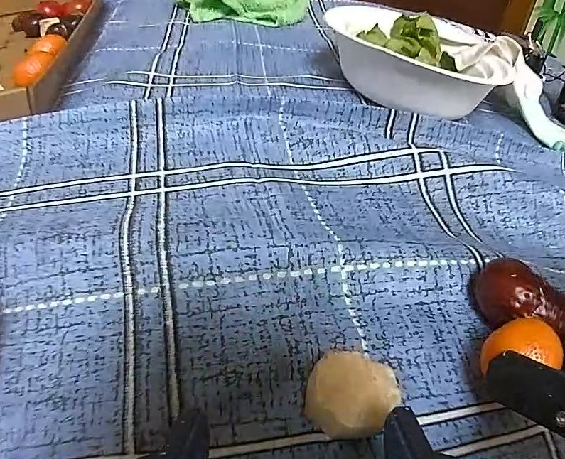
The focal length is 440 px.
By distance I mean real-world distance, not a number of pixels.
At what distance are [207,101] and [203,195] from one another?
7.8 cm

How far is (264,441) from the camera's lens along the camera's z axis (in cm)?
12.8

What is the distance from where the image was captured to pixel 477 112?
0.33m

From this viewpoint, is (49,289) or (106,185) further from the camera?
(106,185)

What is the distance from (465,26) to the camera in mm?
521

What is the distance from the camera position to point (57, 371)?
137 millimetres

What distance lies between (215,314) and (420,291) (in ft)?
0.29

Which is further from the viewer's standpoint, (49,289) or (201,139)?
(201,139)

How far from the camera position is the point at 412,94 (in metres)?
0.28

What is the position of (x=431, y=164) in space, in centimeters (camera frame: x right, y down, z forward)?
(8.4, -3.9, 23.8)

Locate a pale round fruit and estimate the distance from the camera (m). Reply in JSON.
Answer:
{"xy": [352, 393], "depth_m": 0.127}

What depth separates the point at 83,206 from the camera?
197mm

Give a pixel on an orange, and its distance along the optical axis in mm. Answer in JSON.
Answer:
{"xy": [521, 347], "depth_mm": 138}

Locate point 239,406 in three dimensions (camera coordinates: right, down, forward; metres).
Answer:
(-0.015, 0.058, 0.136)

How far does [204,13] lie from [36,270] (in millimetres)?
358

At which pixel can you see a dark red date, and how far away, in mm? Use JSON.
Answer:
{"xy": [523, 298], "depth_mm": 159}

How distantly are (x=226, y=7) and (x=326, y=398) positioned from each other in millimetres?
429

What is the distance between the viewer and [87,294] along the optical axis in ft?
0.53

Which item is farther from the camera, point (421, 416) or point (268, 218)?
point (268, 218)

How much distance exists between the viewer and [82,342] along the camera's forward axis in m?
0.15
